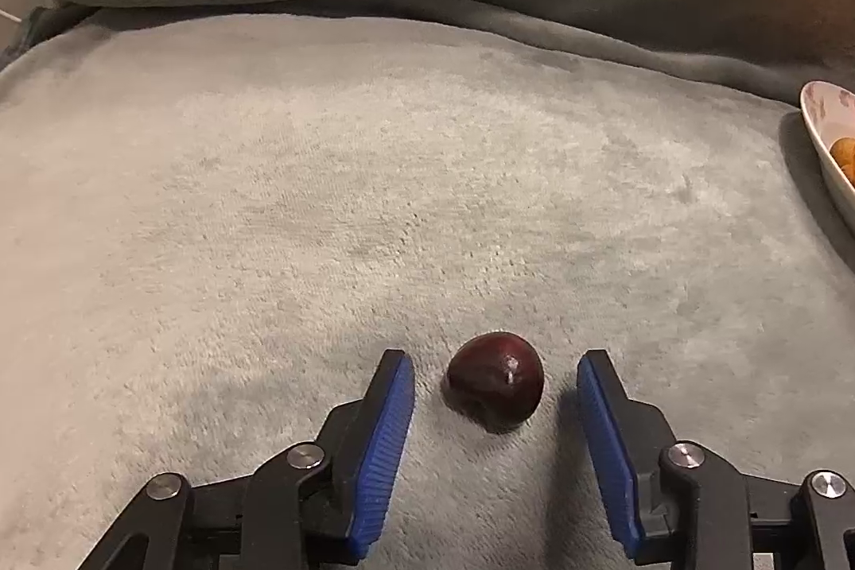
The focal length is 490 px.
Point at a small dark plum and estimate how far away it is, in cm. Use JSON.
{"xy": [495, 378], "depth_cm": 10.9}
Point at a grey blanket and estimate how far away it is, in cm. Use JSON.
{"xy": [172, 242], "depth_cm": 12.0}
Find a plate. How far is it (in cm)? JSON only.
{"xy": [834, 116], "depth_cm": 25.5}
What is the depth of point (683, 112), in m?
0.230
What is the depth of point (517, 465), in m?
0.109
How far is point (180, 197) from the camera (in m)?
0.129
